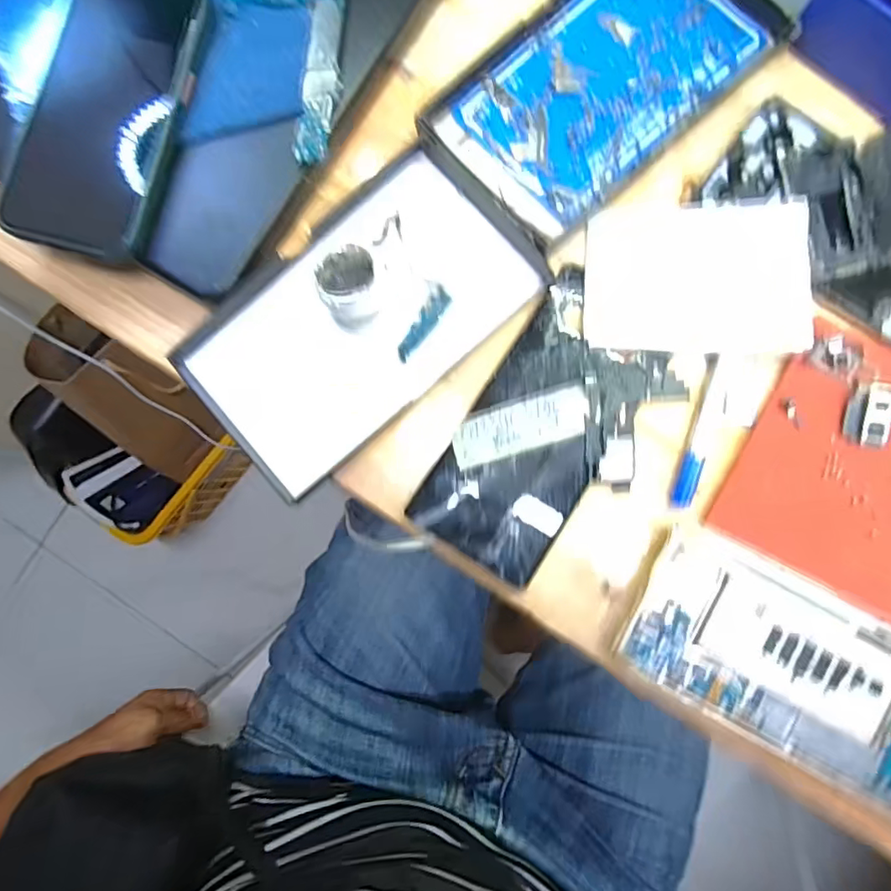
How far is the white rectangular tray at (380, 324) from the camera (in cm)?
27.8
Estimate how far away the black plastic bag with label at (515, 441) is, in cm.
26.6
